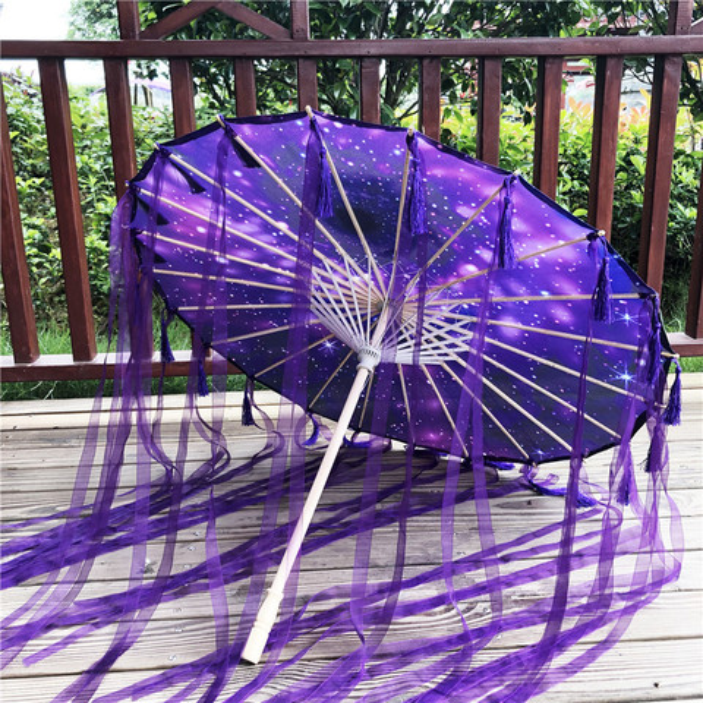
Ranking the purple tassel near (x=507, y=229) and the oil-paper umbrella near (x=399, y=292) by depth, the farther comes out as the oil-paper umbrella.
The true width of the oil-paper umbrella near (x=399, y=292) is 2.8 ft.
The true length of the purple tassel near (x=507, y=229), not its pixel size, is 0.4 ft.
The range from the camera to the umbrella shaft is 4.9 ft.
